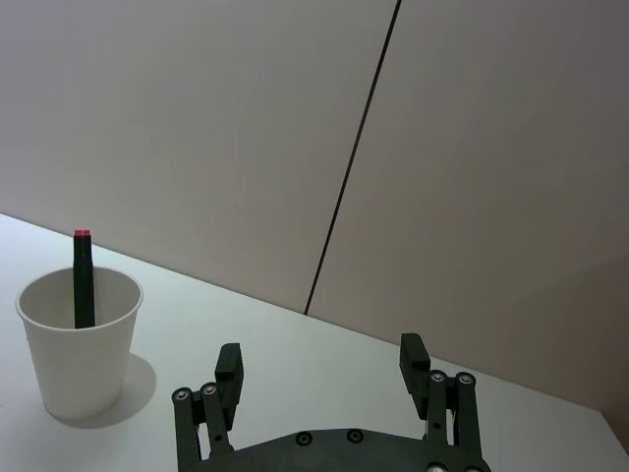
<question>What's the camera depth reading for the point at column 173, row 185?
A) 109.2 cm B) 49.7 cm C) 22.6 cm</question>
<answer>B</answer>
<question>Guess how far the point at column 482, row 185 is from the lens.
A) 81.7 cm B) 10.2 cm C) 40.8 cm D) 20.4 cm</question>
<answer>C</answer>
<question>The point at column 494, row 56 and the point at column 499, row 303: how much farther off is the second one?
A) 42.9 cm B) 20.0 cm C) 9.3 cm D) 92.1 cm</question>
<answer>C</answer>
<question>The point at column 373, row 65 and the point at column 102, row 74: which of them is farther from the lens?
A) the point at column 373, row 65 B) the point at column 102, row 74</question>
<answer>B</answer>
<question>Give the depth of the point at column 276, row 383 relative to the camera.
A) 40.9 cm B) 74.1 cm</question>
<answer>A</answer>
